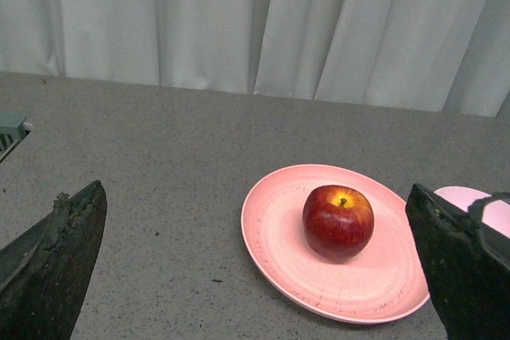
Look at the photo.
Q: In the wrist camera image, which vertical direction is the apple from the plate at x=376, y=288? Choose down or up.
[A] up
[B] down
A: [A] up
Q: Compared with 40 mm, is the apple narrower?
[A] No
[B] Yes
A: [A] No
